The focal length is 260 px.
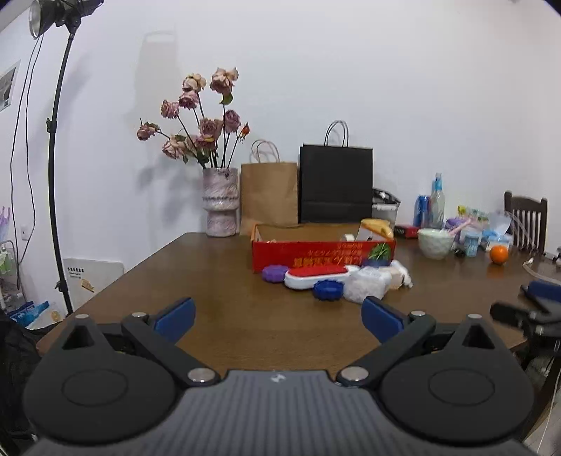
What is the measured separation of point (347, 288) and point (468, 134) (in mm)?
1084

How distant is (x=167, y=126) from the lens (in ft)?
3.03

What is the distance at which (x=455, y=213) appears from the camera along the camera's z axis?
3.305 feet

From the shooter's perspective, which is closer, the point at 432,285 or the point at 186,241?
the point at 432,285

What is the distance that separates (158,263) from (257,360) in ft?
1.43

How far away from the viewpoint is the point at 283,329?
0.34m

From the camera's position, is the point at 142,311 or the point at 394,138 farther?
the point at 394,138

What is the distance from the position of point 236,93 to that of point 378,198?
673mm

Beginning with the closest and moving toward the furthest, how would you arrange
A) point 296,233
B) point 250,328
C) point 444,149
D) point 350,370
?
point 350,370, point 250,328, point 296,233, point 444,149

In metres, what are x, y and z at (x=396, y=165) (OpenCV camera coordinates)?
(0.476, -0.281, 0.967)

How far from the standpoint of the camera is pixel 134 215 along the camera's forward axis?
1001mm

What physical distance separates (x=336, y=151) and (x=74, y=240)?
50.05 inches

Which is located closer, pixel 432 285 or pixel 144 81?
pixel 432 285

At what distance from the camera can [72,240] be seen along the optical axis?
1016 millimetres

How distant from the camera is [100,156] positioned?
0.94m

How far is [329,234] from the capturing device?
794 millimetres

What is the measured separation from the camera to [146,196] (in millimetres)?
986

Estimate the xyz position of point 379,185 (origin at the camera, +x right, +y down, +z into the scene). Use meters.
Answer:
(0.402, -0.195, 0.986)

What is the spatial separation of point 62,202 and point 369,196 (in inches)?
55.74

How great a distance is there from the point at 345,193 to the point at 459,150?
2.117ft

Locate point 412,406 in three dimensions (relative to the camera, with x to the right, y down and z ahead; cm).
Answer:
(3.0, 3.8, 4.4)

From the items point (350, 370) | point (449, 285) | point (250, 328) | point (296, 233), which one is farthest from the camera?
point (296, 233)

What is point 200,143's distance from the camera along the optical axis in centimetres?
75.9
